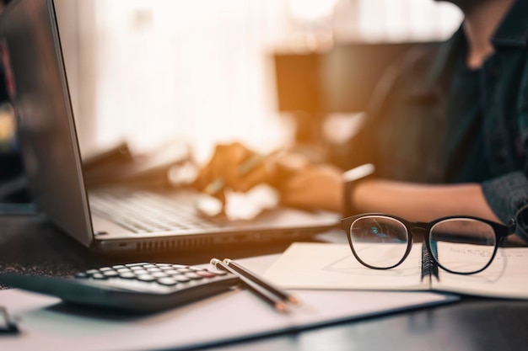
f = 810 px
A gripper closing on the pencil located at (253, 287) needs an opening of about 6mm.
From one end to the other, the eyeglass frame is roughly 139mm.
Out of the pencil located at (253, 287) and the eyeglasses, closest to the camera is the pencil.
